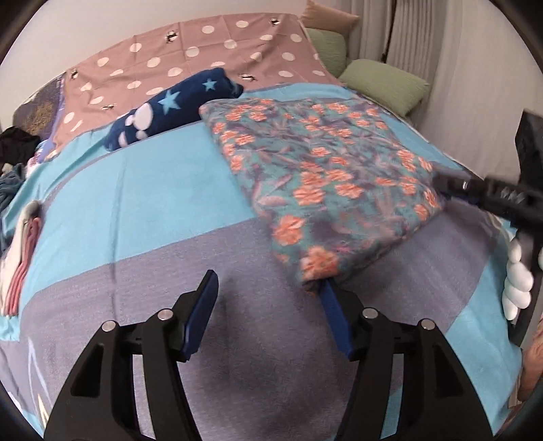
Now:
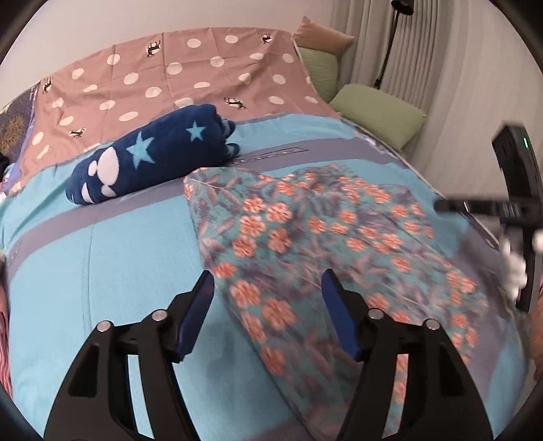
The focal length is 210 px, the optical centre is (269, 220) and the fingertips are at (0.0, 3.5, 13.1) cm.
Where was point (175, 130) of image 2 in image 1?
[194, 85]
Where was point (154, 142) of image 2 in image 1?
[180, 95]
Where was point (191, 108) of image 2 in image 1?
[206, 71]
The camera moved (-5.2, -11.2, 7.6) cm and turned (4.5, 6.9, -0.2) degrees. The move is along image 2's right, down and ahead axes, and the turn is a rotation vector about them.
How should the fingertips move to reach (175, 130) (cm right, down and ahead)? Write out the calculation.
In image 1: (194, 85)
Lens distortion: too large to triangulate
Depth by eye: about 25.0 cm
Right of the camera: about -13.1 cm
Down from the camera: about -12.4 cm
Offset = (right, down, depth) - fingertips = (-13.1, -12.4, 25.0) - (0.0, 3.5, 13.1) = (-13.1, -15.9, 11.9) cm
If I closed now, would that point be between the fingertips? no
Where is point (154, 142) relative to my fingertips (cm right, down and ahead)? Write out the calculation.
In image 1: (180, 95)
Lens distortion: too large to triangulate
Depth by eye: about 25.3 cm
Right of the camera: about -16.5 cm
Down from the camera: about -11.1 cm
Offset = (right, down, depth) - fingertips = (-16.5, -11.1, 25.3) - (0.0, 3.5, 13.1) = (-16.5, -14.6, 12.2) cm
If I closed now, would that point be between the fingertips? no
